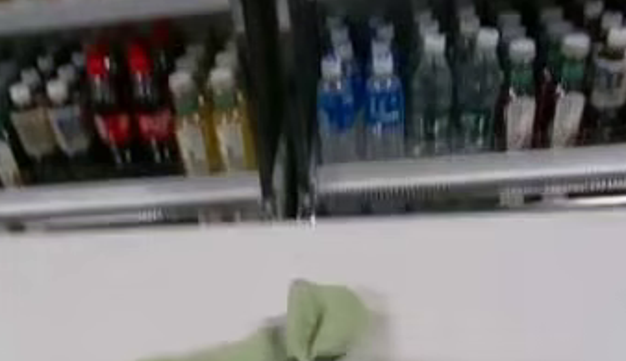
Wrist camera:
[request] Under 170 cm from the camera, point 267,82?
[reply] yep
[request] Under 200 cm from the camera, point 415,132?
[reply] yep
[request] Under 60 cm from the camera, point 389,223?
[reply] yep
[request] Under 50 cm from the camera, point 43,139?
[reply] nope
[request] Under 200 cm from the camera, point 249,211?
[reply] yep
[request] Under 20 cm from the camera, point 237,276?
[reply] nope
